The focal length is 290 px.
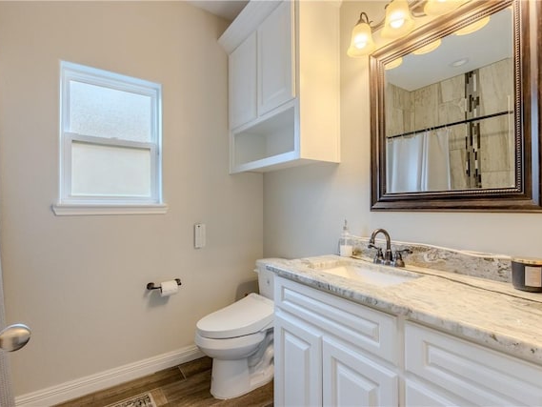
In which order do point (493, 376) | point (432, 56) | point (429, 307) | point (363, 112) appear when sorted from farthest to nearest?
point (363, 112) → point (432, 56) → point (429, 307) → point (493, 376)

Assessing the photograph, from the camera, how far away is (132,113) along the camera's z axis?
6.85 ft

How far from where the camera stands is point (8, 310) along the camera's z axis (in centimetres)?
161

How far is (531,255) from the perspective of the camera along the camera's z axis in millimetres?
1047

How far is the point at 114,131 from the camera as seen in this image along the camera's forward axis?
2023mm

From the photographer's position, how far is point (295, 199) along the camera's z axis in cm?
214

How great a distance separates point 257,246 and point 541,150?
1.92 metres

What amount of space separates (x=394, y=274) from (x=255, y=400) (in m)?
1.13

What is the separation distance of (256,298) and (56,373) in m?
1.24

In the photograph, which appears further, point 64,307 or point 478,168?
point 64,307

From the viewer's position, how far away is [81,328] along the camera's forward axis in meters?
1.81

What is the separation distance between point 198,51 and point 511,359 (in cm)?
244

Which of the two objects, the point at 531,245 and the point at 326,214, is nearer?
the point at 531,245

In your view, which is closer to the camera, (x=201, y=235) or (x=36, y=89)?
(x=36, y=89)

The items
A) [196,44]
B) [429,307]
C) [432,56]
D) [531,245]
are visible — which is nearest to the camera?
[429,307]

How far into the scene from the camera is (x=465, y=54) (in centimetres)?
122

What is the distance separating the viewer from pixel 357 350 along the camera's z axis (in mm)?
1023

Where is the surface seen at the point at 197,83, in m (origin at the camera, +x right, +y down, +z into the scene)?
(-0.55, -0.91, 2.21)

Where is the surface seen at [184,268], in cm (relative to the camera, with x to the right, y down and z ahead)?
(-63, 48, 215)

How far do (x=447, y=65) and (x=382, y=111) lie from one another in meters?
0.35

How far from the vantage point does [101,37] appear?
1883 mm

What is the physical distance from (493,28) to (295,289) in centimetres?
134

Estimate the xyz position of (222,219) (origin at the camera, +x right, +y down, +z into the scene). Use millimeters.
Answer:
(-384, 129, 2325)
